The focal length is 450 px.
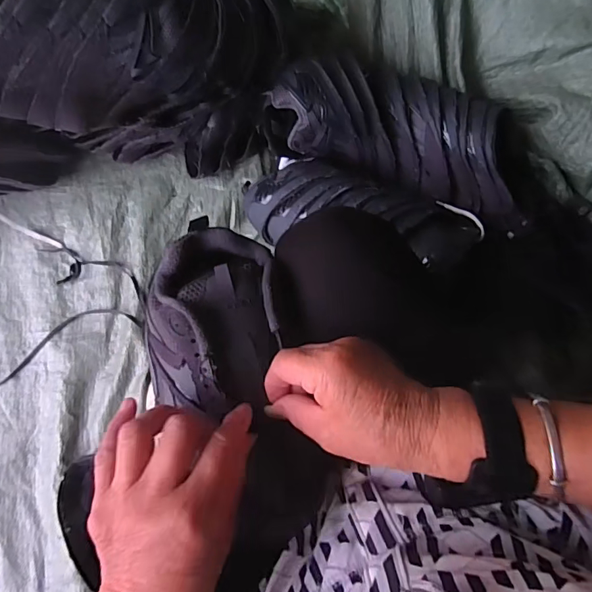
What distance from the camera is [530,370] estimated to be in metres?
0.720

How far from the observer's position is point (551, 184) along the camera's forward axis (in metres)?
0.734

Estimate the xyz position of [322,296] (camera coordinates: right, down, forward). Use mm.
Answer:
(22, -5, 368)

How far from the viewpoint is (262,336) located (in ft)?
1.158

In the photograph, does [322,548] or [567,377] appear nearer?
[322,548]

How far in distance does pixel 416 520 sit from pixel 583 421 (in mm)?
127

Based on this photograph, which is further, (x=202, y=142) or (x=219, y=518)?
(x=202, y=142)

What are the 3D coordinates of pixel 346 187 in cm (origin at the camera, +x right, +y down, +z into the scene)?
(7.6, -16.7, 64.0)

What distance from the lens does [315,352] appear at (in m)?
0.304

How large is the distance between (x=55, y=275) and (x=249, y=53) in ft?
1.644

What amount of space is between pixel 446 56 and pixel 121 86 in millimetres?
576

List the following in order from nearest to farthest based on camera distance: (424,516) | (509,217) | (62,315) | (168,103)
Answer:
(424,516) → (168,103) → (509,217) → (62,315)

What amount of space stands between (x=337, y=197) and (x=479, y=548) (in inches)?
17.98

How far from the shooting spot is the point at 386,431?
0.937 ft

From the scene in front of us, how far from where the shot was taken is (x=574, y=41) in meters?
0.685

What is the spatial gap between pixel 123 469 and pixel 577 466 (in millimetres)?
260

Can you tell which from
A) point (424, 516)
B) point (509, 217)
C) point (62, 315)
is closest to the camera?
point (424, 516)

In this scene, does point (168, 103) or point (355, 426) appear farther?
point (168, 103)

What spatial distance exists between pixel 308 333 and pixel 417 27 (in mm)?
643

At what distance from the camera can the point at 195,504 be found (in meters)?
0.274

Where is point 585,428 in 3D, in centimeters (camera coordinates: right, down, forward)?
(16.7, 7.2, 26.9)

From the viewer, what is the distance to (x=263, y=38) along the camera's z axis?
21.14 inches

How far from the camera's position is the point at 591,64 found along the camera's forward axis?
0.686 metres
